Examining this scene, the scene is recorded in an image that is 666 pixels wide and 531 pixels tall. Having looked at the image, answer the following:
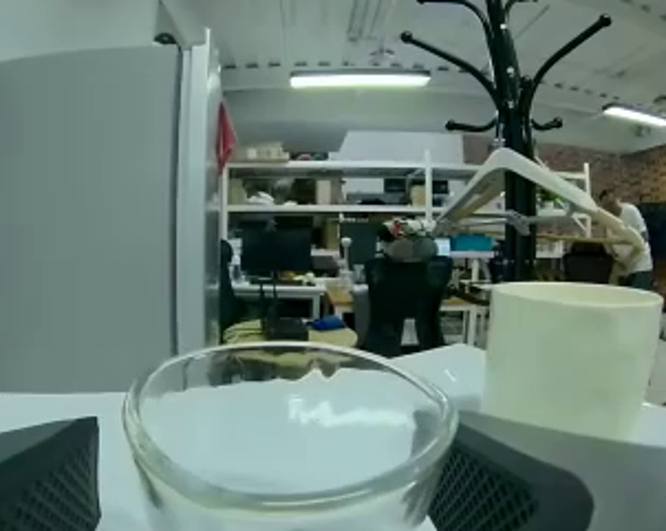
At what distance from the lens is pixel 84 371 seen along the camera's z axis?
1.589 feet

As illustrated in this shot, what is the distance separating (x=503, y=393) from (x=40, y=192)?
0.682m

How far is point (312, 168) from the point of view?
3208mm

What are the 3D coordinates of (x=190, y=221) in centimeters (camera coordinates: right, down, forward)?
(-23.4, -7.4, 51.3)

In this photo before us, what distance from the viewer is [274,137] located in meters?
3.672

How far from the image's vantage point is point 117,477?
0.123m

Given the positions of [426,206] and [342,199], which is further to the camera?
[342,199]

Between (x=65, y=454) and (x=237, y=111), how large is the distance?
12.446 ft

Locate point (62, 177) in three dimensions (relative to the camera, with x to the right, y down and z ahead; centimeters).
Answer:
(-46.3, -15.4, 44.7)

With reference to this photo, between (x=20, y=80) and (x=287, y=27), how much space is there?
269.8cm

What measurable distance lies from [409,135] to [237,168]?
6.300 ft

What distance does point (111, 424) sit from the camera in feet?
0.538

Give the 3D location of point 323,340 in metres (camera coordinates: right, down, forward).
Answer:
(-0.037, 0.316, 1.392)

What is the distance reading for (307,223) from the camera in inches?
140.36

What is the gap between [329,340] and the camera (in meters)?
1.400

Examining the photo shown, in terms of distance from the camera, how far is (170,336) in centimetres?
52.0

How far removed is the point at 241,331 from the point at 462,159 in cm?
328.1

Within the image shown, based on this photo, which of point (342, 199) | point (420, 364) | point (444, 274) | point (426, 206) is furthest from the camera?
point (342, 199)

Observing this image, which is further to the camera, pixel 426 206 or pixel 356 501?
pixel 426 206

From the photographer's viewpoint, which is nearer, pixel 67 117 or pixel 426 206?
pixel 67 117

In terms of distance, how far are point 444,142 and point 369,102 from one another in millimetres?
950

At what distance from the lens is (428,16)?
2294 mm

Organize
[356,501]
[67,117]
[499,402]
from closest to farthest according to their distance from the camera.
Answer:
[356,501]
[499,402]
[67,117]
